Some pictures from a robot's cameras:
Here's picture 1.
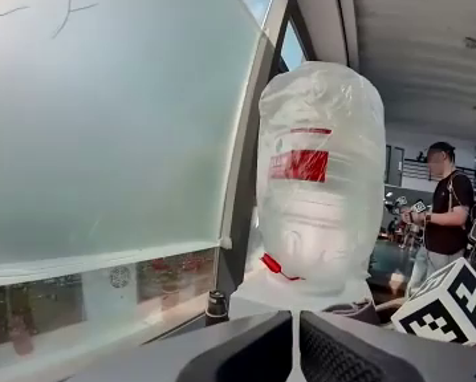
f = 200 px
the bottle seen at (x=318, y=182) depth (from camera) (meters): 0.33
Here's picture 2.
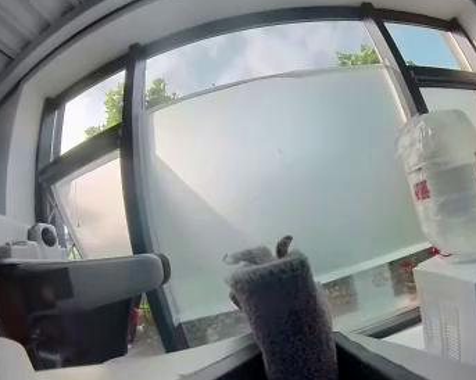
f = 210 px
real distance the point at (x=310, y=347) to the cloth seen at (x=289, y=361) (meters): 0.01
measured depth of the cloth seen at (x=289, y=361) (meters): 0.06
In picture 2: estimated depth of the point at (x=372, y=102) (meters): 1.10
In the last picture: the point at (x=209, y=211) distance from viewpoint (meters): 1.16
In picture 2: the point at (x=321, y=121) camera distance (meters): 1.14
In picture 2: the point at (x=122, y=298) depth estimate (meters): 0.13
